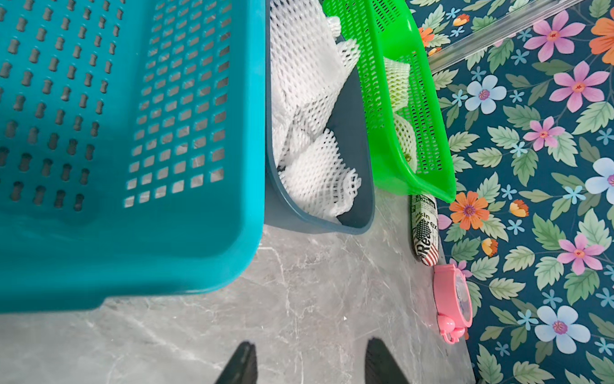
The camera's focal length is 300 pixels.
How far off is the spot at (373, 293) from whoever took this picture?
The spot at (373, 293) sits about 420 millimeters away.
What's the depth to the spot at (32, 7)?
Looks like 184 millimeters.
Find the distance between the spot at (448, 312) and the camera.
It's about 573 millimeters away.
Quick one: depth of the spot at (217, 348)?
About 227 millimeters from the camera.
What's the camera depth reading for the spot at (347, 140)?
Roughly 371 millimeters from the viewpoint.
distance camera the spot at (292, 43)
304 millimeters or so.
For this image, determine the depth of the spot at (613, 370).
564 millimeters or so.
